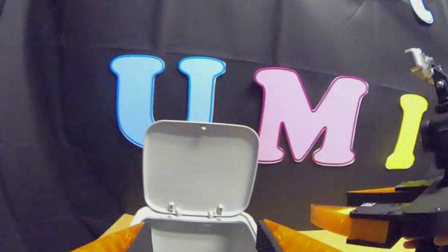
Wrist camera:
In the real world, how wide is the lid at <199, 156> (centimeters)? It's about 19.4cm across.
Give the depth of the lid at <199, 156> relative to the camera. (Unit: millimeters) Close to 395mm.
